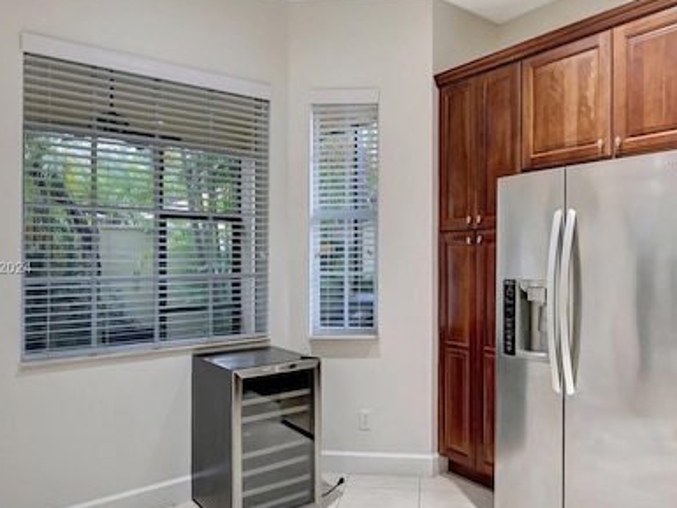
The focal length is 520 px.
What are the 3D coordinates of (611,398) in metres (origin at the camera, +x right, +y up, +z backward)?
(1.12, -0.59, -2.04)

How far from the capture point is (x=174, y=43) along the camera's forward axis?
296 cm

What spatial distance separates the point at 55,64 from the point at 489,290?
2532mm

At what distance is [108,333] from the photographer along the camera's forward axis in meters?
2.76

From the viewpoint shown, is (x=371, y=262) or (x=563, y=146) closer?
(x=563, y=146)

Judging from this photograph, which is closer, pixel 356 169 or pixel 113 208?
pixel 113 208

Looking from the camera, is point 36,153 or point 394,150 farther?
point 394,150

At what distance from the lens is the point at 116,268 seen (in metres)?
2.78

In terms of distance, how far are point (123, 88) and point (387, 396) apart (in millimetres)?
2314

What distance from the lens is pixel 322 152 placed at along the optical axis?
3.36 m

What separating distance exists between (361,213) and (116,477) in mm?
2005

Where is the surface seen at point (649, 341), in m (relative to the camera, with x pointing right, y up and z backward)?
(1.21, -0.34, -1.93)

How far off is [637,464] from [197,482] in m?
2.23

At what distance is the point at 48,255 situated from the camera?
2607 mm

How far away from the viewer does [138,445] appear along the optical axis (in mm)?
2807

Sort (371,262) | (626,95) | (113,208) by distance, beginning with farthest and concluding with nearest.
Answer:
(371,262), (113,208), (626,95)

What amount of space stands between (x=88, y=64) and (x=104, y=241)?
893 mm

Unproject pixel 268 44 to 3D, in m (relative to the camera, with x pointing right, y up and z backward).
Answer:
(-0.43, 1.30, -3.29)

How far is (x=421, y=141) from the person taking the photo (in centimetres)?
322

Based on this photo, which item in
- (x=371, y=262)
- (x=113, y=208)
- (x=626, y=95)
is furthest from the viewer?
(x=371, y=262)

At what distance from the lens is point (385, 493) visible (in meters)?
2.95

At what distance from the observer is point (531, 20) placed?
3.39m

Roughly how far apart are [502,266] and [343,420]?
1.47 meters
